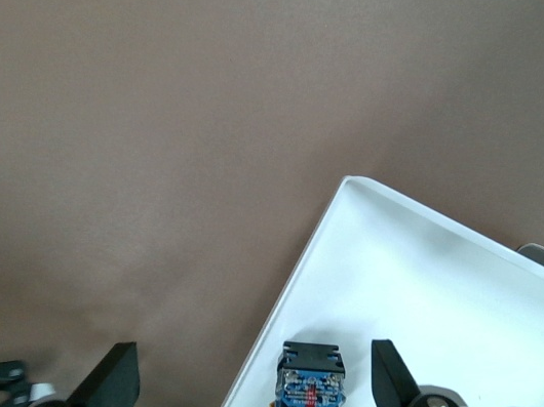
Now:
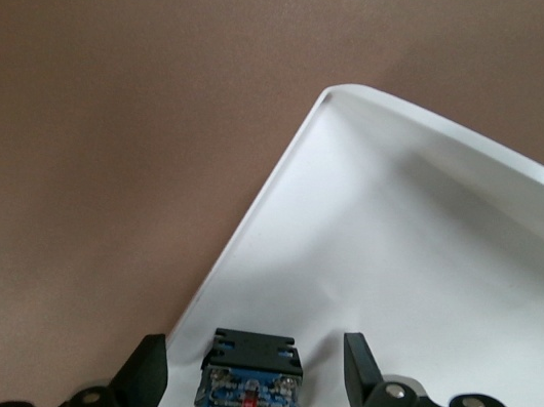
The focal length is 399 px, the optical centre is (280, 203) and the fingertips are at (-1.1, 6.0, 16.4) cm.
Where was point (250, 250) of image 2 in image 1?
[302, 287]
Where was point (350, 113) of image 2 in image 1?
[365, 190]
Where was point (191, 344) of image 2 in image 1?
[267, 353]
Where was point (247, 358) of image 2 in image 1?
[307, 362]
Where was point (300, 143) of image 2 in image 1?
[330, 213]
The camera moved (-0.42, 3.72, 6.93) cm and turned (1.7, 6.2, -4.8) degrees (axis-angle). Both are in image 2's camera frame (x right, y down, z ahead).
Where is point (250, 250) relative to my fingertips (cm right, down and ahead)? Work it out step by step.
Match in image 1: (302, 287)
Lens distortion: small
Without the rotation = (302, 287) rotated by (-1.7, -6.2, 4.8) degrees = (251, 299)
Parallax in y = 299 − 250 = 49 px
Pixels from centre = 299 − 203 = 96 px
Depth = (focal length × move down − pixels from centre × move ahead) ÷ parallax = (399 × 3.72 − 96 × 6.93) ÷ 49 = (1484.28 − 665.28) ÷ 49 = 819 ÷ 49 = 16.7 cm
Right of the camera = (x − centre x) × depth ÷ focal length = (250 − 280) × 16.7 ÷ 399 = -1.3 cm
Down from the camera = (y − centre y) × depth ÷ focal length = (250 − 203) × 16.7 ÷ 399 = 2.0 cm
From the fingertips = (right, down, depth) − fingertips = (-1.3, 2.0, 16.7) − (-1.1, 6.0, 16.4) = (-0.2, -4.0, 0.3) cm
Is that point where the fingertips would close? no
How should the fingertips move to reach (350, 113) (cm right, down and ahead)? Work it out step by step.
Match in image 1: (365, 190)
Lens distortion: small
Without the rotation = (365, 190) rotated by (-1.7, -6.2, 4.8) degrees = (321, 207)
Parallax in y = 207 − 113 = 94 px
Pixels from centre = 207 − 203 = 4 px
Depth = (focal length × move down − pixels from centre × move ahead) ÷ parallax = (399 × 3.72 − 4 × 6.93) ÷ 94 = (1484.28 − 27.72) ÷ 94 = 1456.56 ÷ 94 = 15.5 cm
Right of the camera = (x − centre x) × depth ÷ focal length = (350 − 280) × 15.5 ÷ 399 = 2.7 cm
Down from the camera = (y − centre y) × depth ÷ focal length = (113 − 203) × 15.5 ÷ 399 = -3.5 cm
From the fingertips = (right, down, depth) − fingertips = (2.7, -3.5, 15.5) − (-1.1, 6.0, 16.4) = (3.8, -9.5, -0.9) cm
Is that point where the fingertips would close? no
